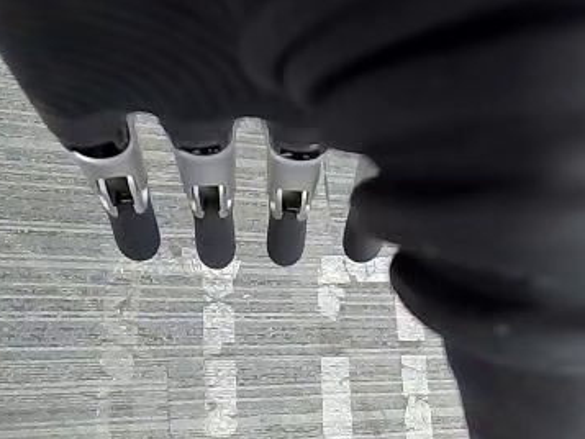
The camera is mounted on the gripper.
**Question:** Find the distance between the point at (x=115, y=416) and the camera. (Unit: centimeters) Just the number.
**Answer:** 55.5

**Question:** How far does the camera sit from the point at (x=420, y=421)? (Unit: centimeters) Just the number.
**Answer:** 65.1

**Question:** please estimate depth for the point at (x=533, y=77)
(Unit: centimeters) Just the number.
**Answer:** 5.0

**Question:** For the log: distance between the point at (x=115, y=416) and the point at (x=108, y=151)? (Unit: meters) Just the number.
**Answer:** 0.507

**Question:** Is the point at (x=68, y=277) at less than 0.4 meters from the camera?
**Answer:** no

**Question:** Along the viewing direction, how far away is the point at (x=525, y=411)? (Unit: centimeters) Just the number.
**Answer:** 6.0

